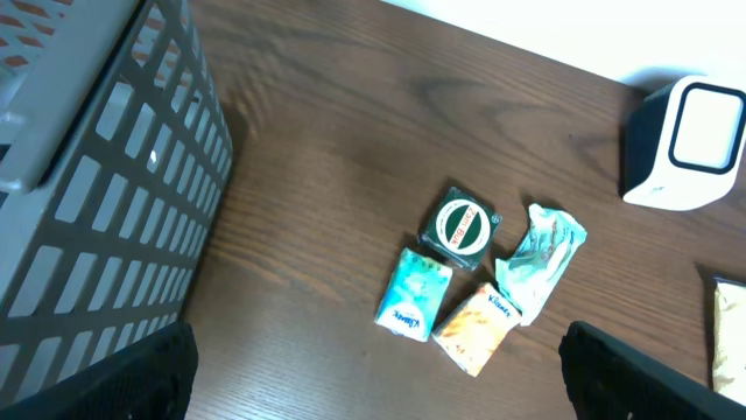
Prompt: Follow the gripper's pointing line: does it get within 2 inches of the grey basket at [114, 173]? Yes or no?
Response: no

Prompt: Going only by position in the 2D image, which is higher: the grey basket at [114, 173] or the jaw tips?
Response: the grey basket at [114, 173]

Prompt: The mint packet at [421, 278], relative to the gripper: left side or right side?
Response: right

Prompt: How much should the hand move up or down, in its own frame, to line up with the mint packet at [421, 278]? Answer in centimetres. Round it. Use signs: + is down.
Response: +14

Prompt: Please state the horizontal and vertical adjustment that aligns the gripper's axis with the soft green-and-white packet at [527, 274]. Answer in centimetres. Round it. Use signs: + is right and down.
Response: [+15, +14]

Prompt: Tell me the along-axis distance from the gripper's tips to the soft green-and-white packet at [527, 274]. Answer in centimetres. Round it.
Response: 23

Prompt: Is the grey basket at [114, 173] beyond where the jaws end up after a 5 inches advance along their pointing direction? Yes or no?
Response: no

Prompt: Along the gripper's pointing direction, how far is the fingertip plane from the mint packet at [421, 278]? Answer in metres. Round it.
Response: 0.22

